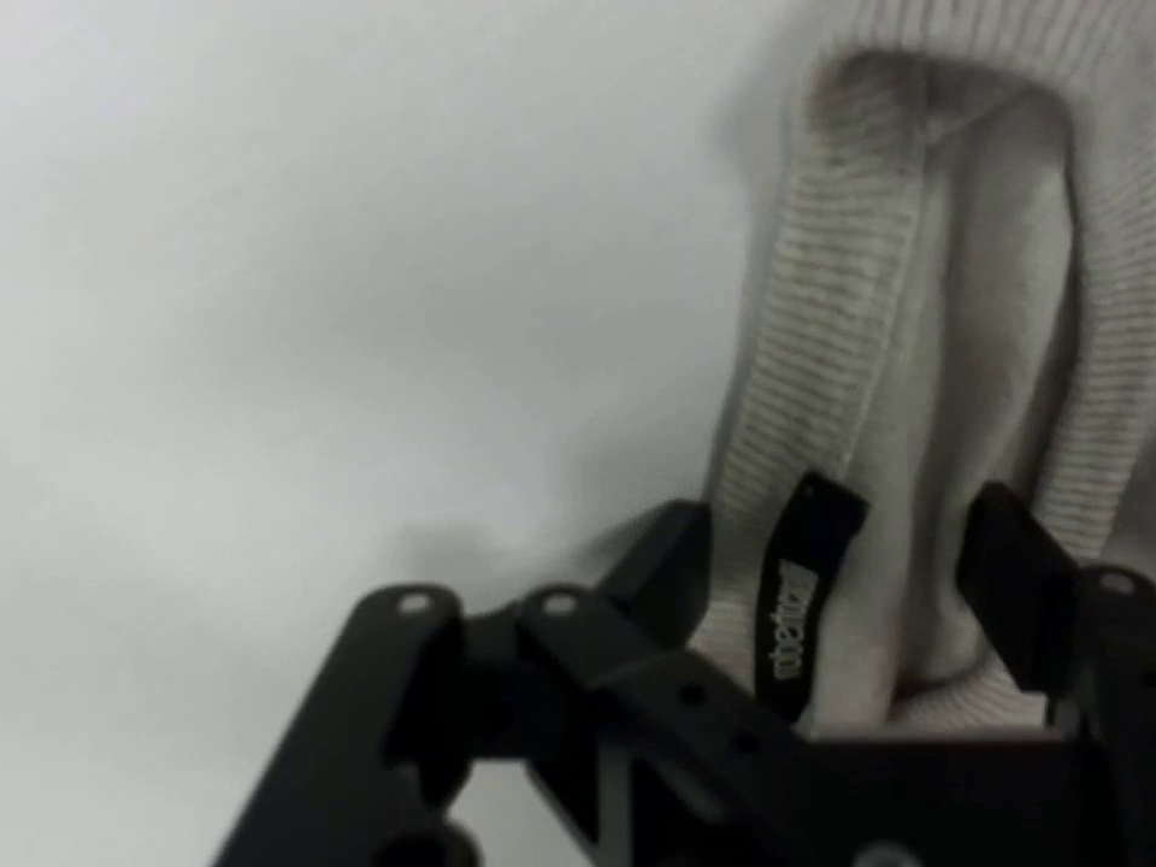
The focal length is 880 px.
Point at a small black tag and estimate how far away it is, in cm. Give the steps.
Pixel: (814, 531)
Edge pixels: (760, 584), (824, 604)
Apparent size = √((824 - 760)² + (604 - 584)²) = 67 px
True size ≈ 1.1 cm
Distance from the camera = focal length × true size / apparent size = 880 × 1.1 / 67 = 14.4 cm
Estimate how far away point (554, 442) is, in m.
0.143
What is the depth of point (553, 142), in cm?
12.2
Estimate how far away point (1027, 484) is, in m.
0.156
